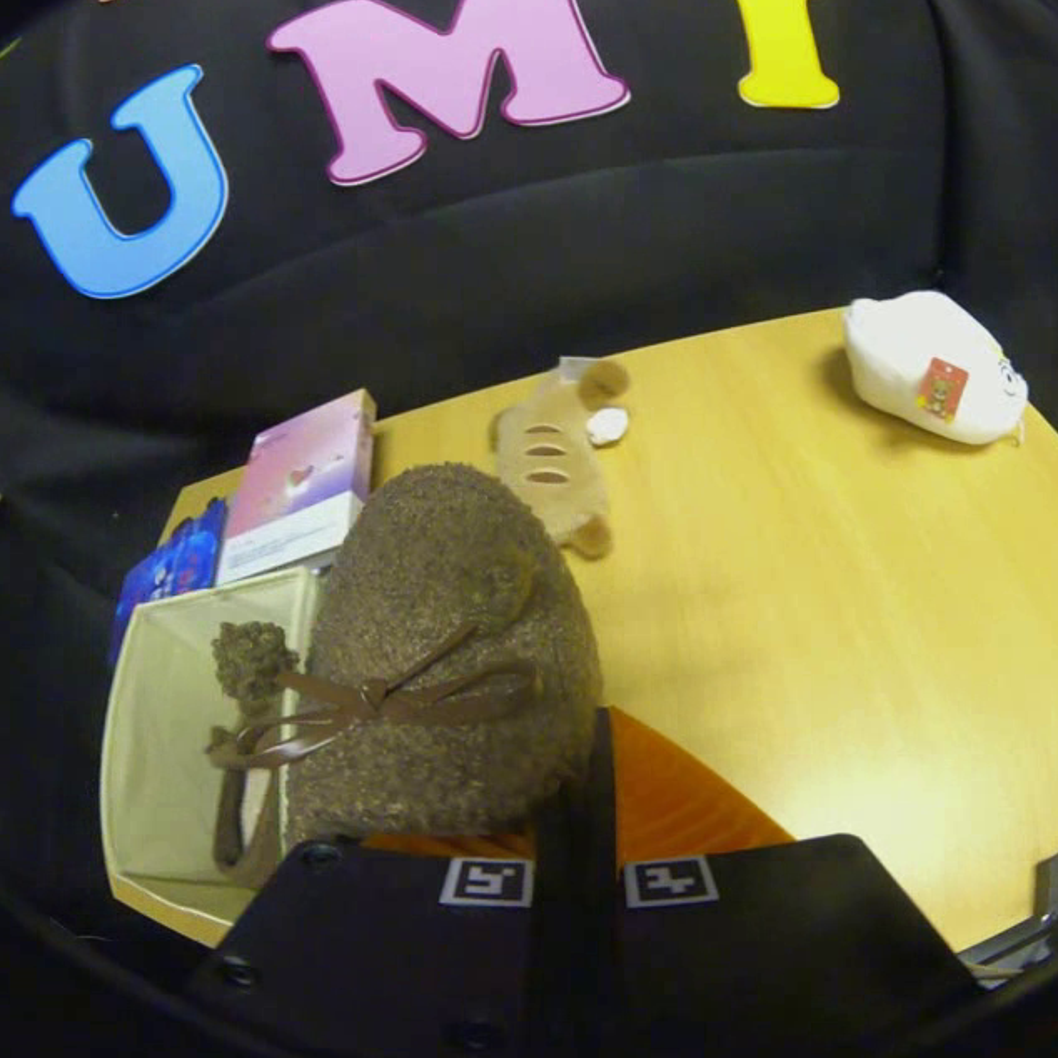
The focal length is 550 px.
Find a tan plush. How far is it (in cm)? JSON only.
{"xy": [554, 458], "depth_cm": 46.4}
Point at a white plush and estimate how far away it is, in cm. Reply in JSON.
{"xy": [938, 366], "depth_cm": 37.4}
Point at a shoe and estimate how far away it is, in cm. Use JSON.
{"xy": [446, 658], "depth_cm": 11.7}
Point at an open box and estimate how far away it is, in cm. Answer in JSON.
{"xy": [171, 741], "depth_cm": 29.3}
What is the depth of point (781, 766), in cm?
30.3
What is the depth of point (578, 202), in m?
0.567
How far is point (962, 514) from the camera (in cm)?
39.0
